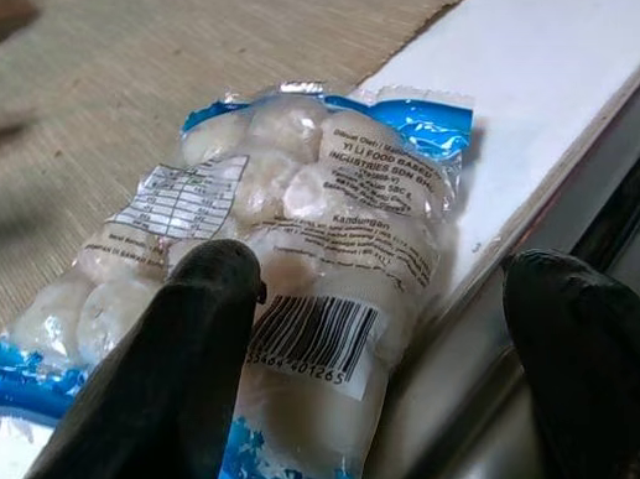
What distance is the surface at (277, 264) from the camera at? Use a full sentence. The camera depth at the surface at (277, 264) is 11.6 centimeters.
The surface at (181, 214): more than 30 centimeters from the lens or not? No.
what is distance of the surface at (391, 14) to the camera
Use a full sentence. The surface at (391, 14) lies at roughly 20.7 centimeters from the camera.
